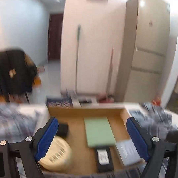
please estimate depth for the cardboard box near (86, 111)
A rough figure will do.

about 29 cm

am i right that the round yellow tin near (56, 154) is further from camera than the white label near (103, 158)

nope

What's the as-the-crow-flies distance from the cardboard box near (86, 111) to the grey booklet near (126, 152)? A rough figure will do.

about 16 cm

What is the direct line distance between the white label near (103, 158) and the small black cube near (62, 129)? A rough figure will do.

about 11 cm

Checking: how far is the small black cube near (62, 129) from my camera right now? A rough figure will do.

about 21 cm

